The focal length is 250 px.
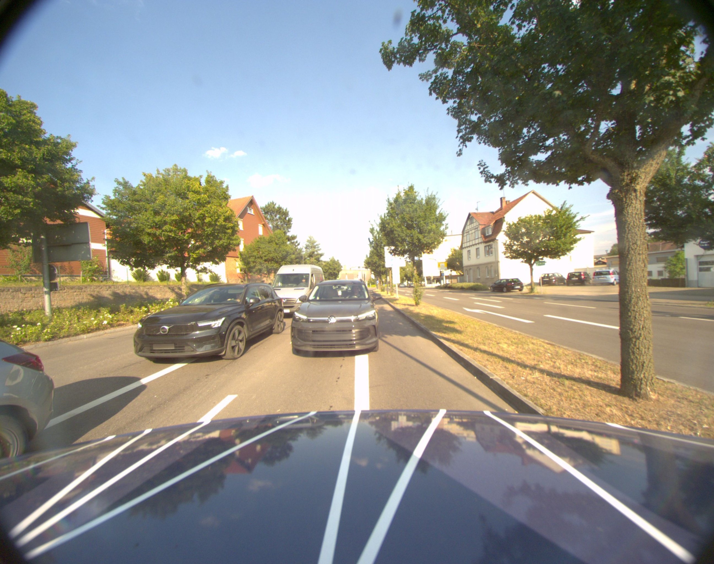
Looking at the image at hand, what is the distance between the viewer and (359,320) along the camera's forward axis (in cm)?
482

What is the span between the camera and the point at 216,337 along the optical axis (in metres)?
4.70

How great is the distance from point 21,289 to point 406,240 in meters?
21.6

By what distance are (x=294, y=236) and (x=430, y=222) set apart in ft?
118

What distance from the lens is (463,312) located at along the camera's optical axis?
39.7 ft

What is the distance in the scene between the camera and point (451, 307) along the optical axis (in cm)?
1449

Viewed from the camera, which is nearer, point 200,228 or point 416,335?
point 416,335

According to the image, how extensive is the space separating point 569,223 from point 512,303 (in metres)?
9.98

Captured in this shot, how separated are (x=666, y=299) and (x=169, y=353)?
22.6 metres

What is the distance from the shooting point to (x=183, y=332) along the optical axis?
4.44 metres

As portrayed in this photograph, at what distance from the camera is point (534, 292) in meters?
22.3

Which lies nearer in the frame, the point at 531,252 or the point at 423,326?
the point at 423,326

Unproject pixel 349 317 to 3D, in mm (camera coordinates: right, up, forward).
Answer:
(-167, -641, 4885)

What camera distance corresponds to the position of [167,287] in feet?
71.8

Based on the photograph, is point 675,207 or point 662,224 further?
point 662,224

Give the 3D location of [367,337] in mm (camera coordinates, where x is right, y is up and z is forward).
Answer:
(168, -1006, 4815)

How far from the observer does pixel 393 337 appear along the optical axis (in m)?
7.41

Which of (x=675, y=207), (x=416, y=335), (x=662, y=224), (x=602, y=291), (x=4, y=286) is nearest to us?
(x=416, y=335)

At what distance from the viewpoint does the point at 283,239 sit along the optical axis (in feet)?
81.6

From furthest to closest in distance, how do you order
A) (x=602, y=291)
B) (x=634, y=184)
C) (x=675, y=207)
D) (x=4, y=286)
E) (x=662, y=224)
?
(x=602, y=291) → (x=4, y=286) → (x=662, y=224) → (x=675, y=207) → (x=634, y=184)

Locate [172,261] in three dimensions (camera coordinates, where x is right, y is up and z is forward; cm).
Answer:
(-1088, 137, 1463)

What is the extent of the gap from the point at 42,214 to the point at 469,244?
43.4 m

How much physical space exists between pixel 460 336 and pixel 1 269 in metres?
26.4
